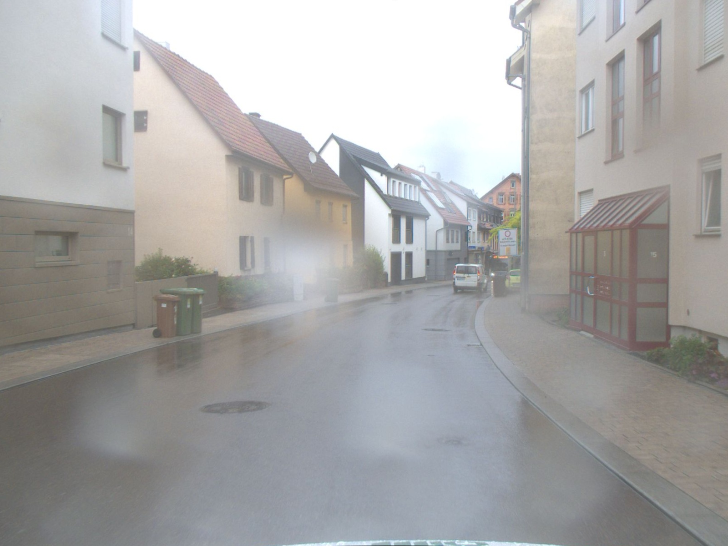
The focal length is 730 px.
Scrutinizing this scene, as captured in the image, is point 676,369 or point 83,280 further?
point 83,280

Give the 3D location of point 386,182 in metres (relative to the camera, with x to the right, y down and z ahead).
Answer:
(1.73, -6.74, 57.15)

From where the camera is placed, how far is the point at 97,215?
666 inches

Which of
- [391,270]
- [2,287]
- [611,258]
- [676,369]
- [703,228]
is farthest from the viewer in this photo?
[391,270]

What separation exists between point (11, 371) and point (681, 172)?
11366mm

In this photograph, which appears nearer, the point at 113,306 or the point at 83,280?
the point at 83,280

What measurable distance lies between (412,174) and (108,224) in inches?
2360

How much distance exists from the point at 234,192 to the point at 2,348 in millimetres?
16104

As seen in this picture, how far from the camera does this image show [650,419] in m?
7.45

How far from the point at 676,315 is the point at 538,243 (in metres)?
13.7

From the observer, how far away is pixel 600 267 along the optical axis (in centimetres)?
1532

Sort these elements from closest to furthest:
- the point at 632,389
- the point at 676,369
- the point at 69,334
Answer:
the point at 632,389 → the point at 676,369 → the point at 69,334

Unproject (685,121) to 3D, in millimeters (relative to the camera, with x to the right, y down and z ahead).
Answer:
(5721, -2570, 12869)

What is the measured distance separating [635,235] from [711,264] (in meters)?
1.44

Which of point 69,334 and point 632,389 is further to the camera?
point 69,334

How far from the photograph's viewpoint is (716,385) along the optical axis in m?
8.97

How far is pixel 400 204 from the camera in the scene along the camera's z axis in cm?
5937

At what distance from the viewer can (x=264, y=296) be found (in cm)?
2982

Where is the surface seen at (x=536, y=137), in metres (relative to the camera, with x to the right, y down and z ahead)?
(6.12, -4.60, 25.86)

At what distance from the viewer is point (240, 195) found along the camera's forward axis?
97.0ft

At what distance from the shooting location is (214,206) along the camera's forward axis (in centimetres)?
2831

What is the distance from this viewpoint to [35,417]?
46.7ft

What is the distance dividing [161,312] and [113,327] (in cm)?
300
